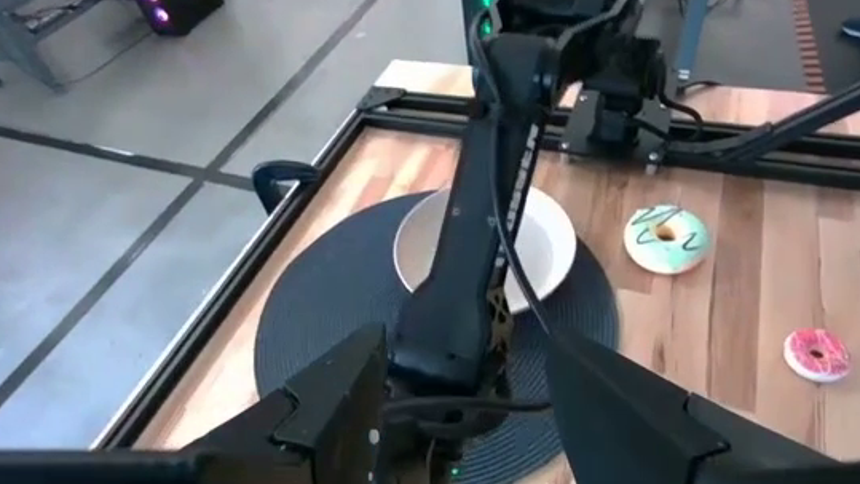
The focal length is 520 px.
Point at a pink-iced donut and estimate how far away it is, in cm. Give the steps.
Pixel: (817, 358)
Edges: (816, 329), (816, 380)
Size in the image = 380 − 329 = 51 px
True size ≈ 4.8 cm
Distance = focal length × true size / size in the image = 520 × 4.8 / 51 = 48.9 cm
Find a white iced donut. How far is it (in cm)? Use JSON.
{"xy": [666, 232], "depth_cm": 55.4}
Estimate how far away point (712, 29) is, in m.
2.461
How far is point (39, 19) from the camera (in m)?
3.000
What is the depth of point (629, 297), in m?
0.542
